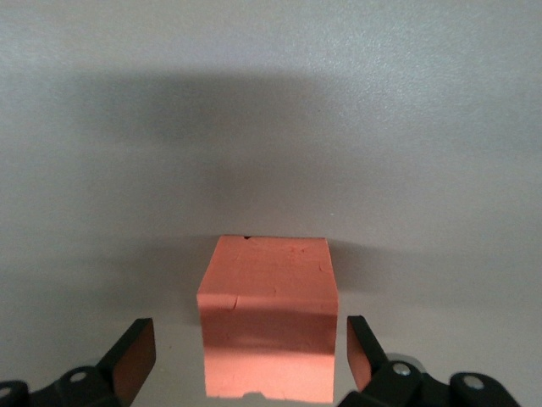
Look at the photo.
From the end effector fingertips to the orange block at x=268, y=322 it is 0.7 inches.
